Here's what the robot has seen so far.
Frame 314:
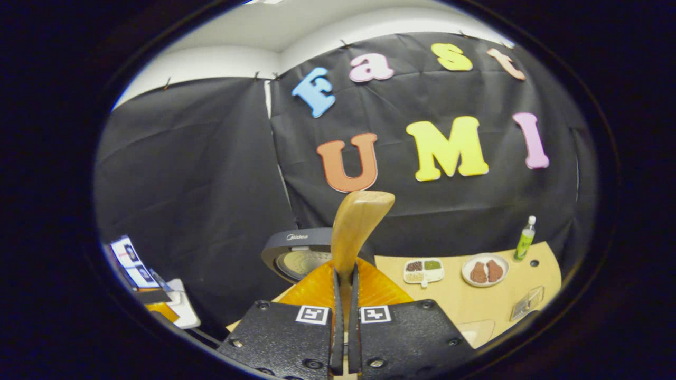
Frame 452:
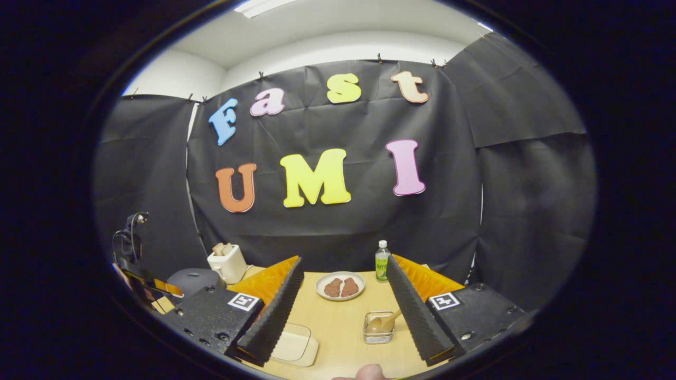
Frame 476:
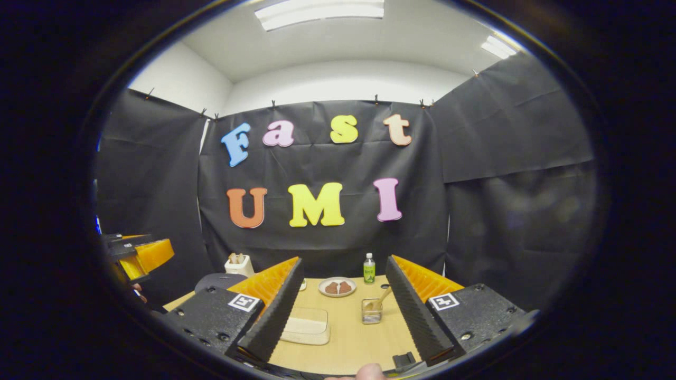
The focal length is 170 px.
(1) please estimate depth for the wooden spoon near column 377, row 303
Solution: 493 mm.
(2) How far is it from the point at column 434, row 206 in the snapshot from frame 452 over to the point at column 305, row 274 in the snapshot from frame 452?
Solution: Best guess: 773 mm.
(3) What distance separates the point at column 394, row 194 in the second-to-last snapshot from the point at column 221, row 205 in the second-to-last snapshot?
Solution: Approximately 1020 mm.
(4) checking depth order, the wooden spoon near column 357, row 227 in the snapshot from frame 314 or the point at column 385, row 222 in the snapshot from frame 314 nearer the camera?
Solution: The wooden spoon near column 357, row 227 in the snapshot from frame 314 is nearer the lens.
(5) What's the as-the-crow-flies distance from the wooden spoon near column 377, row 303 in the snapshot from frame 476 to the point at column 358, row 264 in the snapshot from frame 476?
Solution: It comes to 554 mm.
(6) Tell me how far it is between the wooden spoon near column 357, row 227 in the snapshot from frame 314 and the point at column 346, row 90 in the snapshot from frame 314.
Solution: Close to 901 mm.
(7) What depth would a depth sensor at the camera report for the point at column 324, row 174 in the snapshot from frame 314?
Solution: The depth is 894 mm.
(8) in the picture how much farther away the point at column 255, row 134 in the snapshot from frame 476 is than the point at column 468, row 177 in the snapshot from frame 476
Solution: Just about 220 mm.
